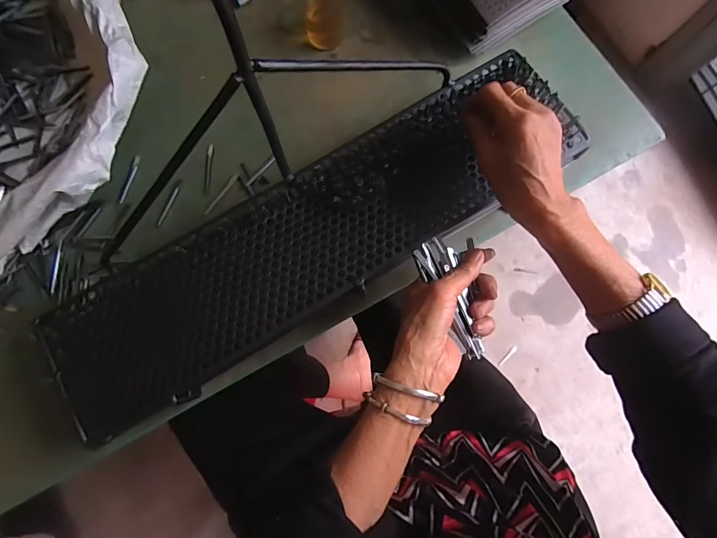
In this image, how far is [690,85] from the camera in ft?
3.57

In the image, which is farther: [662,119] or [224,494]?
[662,119]

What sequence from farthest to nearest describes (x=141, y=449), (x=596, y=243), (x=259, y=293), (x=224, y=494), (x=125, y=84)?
(x=141, y=449) → (x=224, y=494) → (x=125, y=84) → (x=259, y=293) → (x=596, y=243)

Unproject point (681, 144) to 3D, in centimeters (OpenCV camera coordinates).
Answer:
(104.3, -40.2, 117.7)

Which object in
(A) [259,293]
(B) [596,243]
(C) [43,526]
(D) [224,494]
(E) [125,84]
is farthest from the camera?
(C) [43,526]

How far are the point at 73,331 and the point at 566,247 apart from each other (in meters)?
0.49

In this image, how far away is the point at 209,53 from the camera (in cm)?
49.3

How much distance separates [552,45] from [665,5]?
0.93 metres

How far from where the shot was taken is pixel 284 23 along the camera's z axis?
0.52m

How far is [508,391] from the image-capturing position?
1.495 ft

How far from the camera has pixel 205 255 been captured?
0.38 metres

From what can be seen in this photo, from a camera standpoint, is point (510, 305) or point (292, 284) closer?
point (292, 284)

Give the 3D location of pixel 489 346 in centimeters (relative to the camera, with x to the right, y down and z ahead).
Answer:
(36.6, 21.6, 101.2)

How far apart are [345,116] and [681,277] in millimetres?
1148

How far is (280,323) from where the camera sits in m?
0.37

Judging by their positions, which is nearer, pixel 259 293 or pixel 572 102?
pixel 259 293

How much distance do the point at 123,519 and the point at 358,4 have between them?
1222 millimetres

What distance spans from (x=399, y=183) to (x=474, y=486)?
30.5cm

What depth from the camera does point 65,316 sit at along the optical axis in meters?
0.37

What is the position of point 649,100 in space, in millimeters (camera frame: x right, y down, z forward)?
(950, -549, 1188)

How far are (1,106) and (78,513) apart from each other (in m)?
0.92

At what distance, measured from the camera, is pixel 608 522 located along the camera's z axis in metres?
0.91

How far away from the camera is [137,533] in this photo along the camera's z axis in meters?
0.91
